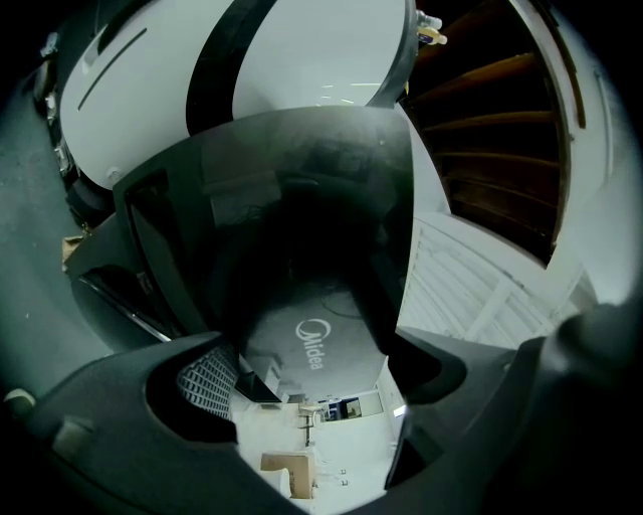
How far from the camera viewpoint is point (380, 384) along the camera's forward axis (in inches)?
161.79

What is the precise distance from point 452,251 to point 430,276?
0.71 meters

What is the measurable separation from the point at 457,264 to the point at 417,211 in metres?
0.98

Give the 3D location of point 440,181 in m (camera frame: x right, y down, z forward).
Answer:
(1.394, -0.862, 1.379)

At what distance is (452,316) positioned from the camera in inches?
70.80

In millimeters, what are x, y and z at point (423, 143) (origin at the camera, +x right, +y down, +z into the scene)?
(1072, -1169, 1176)

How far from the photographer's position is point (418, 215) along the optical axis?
2.12 m

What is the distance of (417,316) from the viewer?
2.80 meters

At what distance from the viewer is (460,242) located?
1.38 metres

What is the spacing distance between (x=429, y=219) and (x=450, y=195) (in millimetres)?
496

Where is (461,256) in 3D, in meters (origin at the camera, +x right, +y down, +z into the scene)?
(1.908, 0.013, 1.608)

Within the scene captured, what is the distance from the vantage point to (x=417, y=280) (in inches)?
108.93

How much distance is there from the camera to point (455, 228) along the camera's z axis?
1.43 meters

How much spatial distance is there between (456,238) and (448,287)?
0.90 m

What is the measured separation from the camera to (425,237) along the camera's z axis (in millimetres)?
2376

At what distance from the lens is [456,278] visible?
1733mm
